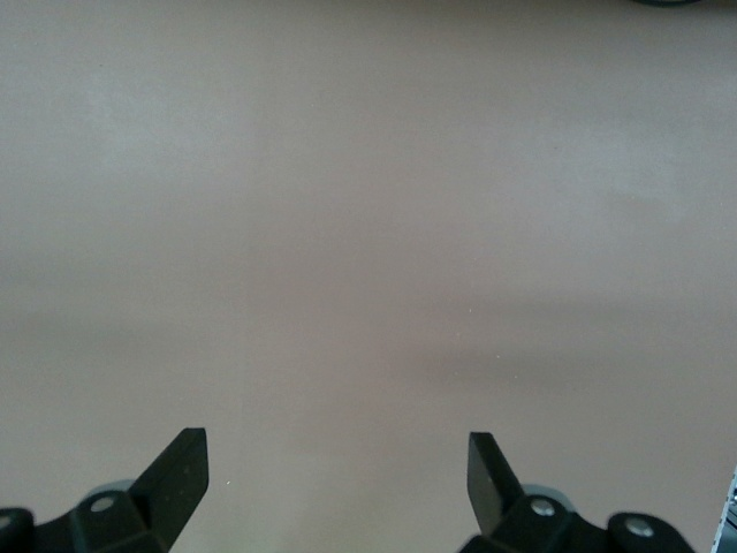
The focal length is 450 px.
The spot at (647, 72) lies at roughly 564 millimeters from the camera.
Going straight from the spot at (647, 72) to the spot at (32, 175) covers 786 millimeters.
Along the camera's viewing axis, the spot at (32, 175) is 549 millimeters out.
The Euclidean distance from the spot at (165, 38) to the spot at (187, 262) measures 270 millimeters.
